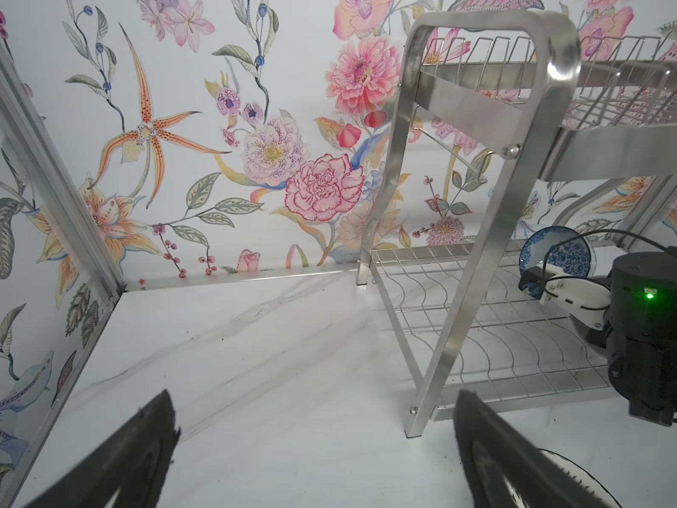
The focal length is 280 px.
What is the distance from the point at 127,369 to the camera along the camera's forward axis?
417mm

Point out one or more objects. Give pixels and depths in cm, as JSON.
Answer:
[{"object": "dish rack", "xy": [484, 246], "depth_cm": 21.4}]

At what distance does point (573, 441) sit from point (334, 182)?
0.498 meters

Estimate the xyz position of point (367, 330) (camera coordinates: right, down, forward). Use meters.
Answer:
(0.047, 0.124, 0.505)

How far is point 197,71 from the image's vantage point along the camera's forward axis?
402mm

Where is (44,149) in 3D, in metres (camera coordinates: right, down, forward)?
(-0.445, -0.147, 0.390)

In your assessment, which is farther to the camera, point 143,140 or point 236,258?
point 236,258

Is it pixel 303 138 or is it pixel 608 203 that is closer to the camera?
pixel 303 138

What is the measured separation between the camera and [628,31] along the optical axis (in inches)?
19.96

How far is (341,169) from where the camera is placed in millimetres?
543

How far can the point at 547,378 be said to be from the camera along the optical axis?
460 millimetres

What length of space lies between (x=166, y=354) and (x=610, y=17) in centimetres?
87.8

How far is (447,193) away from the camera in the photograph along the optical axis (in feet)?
2.068

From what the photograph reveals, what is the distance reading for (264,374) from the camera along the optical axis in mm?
432

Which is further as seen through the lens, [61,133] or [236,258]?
[236,258]

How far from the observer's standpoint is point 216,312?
51.0 cm

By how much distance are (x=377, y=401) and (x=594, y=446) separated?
0.895 feet

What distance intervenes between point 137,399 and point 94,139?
14.91 inches
